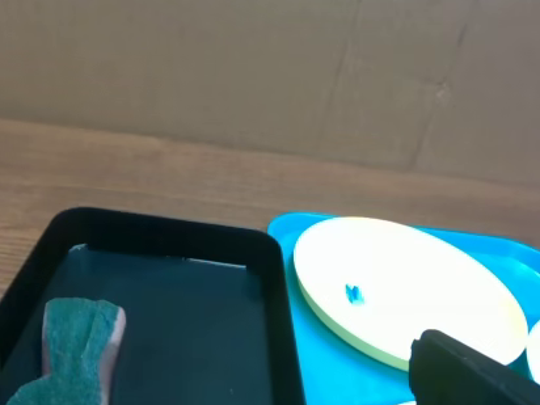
is the sponge at (67, 362) left of the jaws
Write 1 for yes and 0 for no.

1

What is the projected distance from the fingertips to the sponge at (67, 362) along the approach direction?

109 mm

